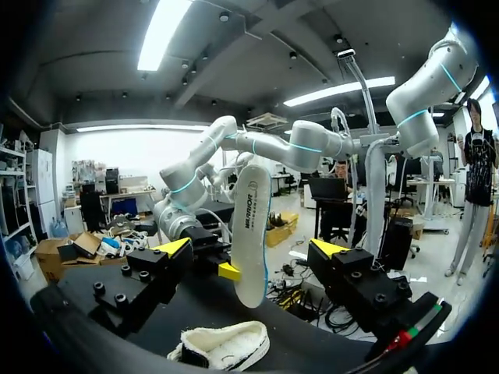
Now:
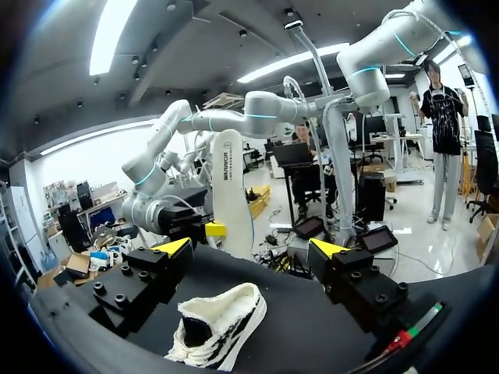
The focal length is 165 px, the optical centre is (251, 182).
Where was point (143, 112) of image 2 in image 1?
[187, 117]
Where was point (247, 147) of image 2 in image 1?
[283, 171]
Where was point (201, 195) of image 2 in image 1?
[229, 211]
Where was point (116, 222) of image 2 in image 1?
[137, 216]
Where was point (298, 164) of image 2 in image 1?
[331, 199]
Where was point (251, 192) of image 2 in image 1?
[279, 217]
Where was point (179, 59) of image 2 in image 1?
[229, 72]
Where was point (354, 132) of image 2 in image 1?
[393, 176]
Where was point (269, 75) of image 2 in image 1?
[315, 101]
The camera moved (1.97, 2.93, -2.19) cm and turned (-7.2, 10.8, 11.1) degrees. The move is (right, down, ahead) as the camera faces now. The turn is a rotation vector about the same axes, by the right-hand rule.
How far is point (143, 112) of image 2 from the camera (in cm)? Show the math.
Match in image 1: (187, 117)
Lens distortion: too large to triangulate
Depth by eye ≈ 358.9 cm
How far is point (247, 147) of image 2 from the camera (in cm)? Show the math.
Match in image 1: (283, 171)
Lens distortion: small
Corrected for the turn = (283, 171) rotated by (7.2, -10.8, -11.1) degrees = (247, 147)
Shift in x = 247 − 247 = 0 px, too small to triangulate
Depth by eye ≈ 703.6 cm
